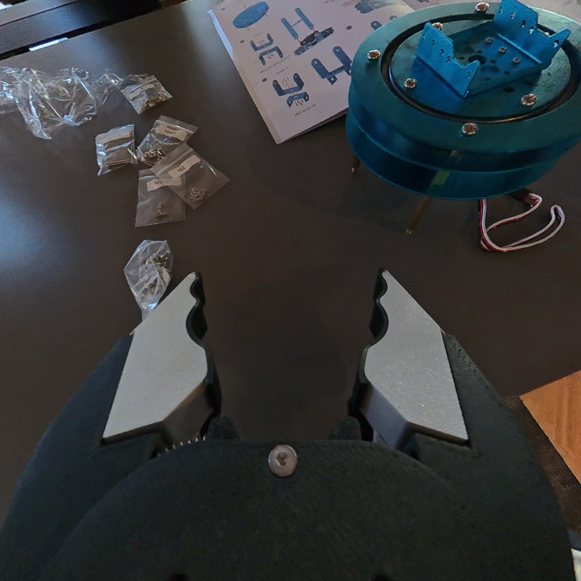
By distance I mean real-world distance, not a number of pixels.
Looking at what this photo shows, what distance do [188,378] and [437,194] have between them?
0.144 meters

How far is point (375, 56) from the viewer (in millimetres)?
131

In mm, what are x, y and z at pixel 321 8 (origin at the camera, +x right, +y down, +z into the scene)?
(33, -307, 265)

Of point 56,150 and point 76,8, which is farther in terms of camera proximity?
point 76,8

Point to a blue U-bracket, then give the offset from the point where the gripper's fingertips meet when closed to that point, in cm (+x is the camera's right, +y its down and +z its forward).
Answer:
[477,53], offset (9.5, -10.4, -3.1)

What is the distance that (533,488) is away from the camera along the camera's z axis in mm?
49

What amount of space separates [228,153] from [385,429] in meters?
0.243

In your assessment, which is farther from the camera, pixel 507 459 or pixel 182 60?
pixel 182 60

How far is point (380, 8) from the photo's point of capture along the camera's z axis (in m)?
0.245

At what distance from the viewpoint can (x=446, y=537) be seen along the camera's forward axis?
0.041m

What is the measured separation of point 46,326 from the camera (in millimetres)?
176

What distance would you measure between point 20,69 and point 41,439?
0.467m

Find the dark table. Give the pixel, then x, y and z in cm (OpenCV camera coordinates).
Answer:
(283, 239), at (-0.6, -3.9, 18.5)

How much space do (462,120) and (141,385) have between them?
0.540 feet

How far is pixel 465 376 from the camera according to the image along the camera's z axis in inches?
2.80

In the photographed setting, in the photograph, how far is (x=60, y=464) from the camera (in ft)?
0.175

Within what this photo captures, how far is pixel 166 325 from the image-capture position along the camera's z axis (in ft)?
0.299

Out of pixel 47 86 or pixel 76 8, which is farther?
pixel 76 8

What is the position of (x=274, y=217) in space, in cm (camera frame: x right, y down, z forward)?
(-1.3, -5.8, 19.3)
